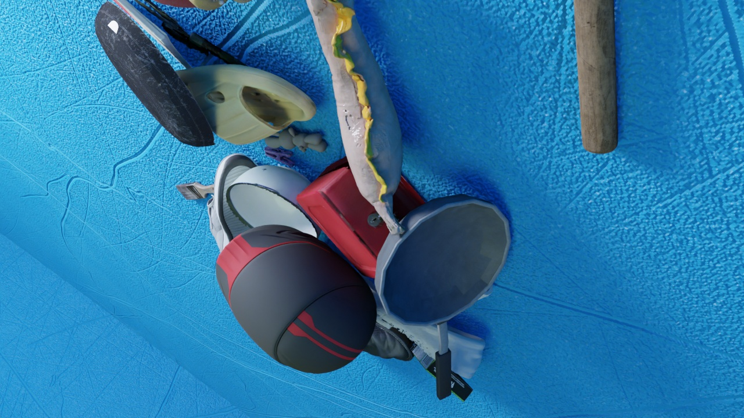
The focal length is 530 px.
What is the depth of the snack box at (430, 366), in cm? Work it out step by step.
Opposite edges: (412, 346), (468, 395)
True span across the view ≈ 12.7 cm
Apparent span = sqrt((468 - 412)^2 + (395 - 346)^2) = 74 px
Depth = focal length * true span / apparent span = 530 * 12.7 / 74 = 91.0 cm
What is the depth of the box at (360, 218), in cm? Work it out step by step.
Opposite edges: (297, 195), (374, 274)
True span across the view ≈ 14.6 cm
Apparent span = sqrt((374 - 297)^2 + (274 - 195)^2) = 110 px
Depth = focal length * true span / apparent span = 530 * 14.6 / 110 = 70.3 cm
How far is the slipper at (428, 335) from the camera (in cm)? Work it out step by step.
Opposite edges: (364, 277), (485, 343)
True span across the view ≈ 22.0 cm
Apparent span = sqrt((485 - 364)^2 + (343 - 277)^2) = 138 px
Depth = focal length * true span / apparent span = 530 * 22.0 / 138 = 84.5 cm
